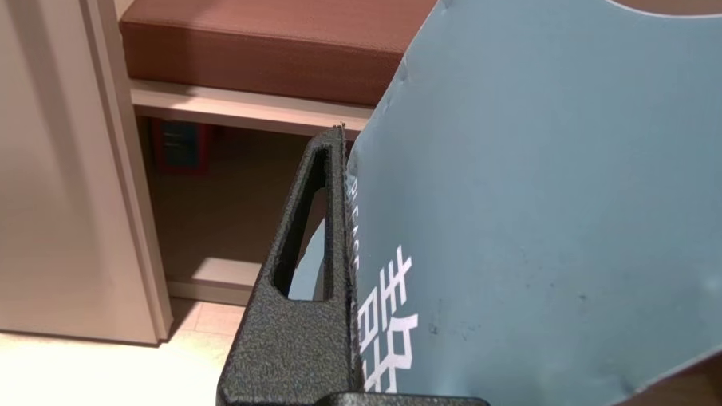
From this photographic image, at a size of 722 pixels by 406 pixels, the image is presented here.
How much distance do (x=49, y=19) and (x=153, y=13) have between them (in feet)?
0.60

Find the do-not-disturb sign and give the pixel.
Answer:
(569, 208)

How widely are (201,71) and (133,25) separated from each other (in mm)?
101

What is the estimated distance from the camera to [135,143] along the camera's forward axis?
0.61 m

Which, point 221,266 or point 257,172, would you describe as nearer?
point 221,266

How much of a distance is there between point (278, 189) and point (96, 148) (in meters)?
0.50

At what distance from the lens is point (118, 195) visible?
613 mm

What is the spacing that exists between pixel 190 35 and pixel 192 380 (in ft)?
1.76

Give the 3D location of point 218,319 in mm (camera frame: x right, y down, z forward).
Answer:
(-256, 206, 899)

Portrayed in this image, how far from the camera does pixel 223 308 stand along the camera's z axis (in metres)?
0.92

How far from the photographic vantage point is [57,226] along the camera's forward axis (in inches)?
25.55

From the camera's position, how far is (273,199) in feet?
3.38

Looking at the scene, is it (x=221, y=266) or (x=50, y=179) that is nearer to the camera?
(x=50, y=179)

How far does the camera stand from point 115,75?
0.52 m

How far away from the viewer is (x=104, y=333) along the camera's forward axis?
0.81 m

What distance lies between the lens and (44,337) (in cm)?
81.4

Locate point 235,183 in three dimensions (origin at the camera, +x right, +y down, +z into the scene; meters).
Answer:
(-0.262, -0.039, 1.044)

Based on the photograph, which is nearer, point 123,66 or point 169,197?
point 123,66
